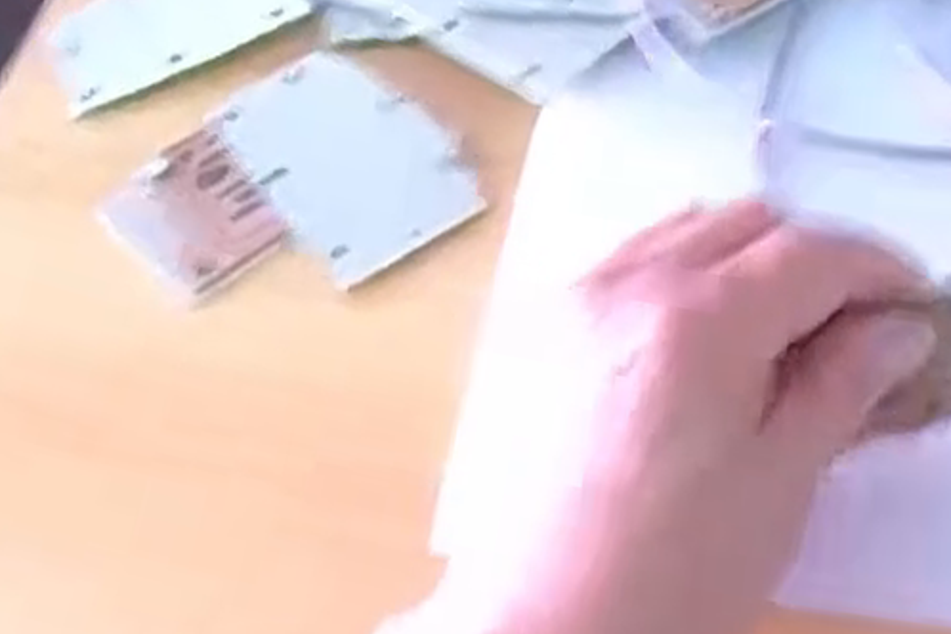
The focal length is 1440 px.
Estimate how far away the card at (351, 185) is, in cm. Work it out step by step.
Endpoints: (284, 66), (423, 247)
Real span ~ 7.0 cm
Span in the image = sqrt((423 - 284)**2 + (247 - 66)**2) = 228 px
Distance from the camera = focal length * real span / span in the image = 1440 * 7.0 / 228 = 44.2 cm
